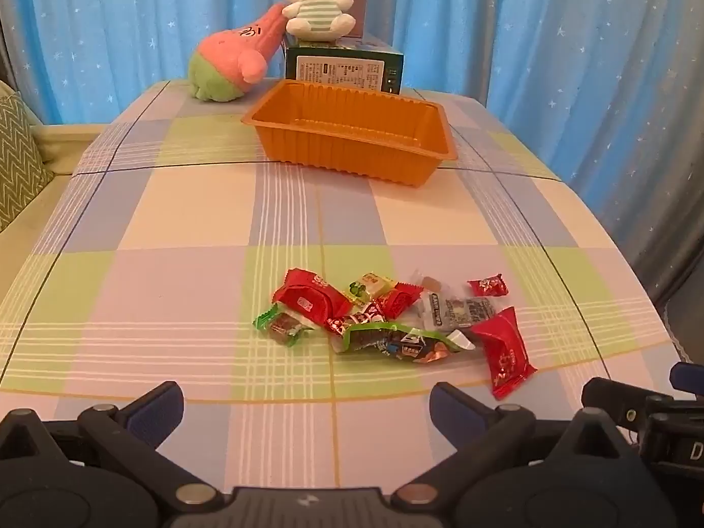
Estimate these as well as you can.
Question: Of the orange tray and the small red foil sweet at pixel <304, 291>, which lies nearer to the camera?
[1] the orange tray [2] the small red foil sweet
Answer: [2]

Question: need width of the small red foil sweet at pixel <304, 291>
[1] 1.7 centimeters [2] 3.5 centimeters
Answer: [2]

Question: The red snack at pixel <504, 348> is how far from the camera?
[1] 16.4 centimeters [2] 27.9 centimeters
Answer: [2]

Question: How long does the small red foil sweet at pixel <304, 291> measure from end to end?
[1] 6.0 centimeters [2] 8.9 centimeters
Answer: [1]

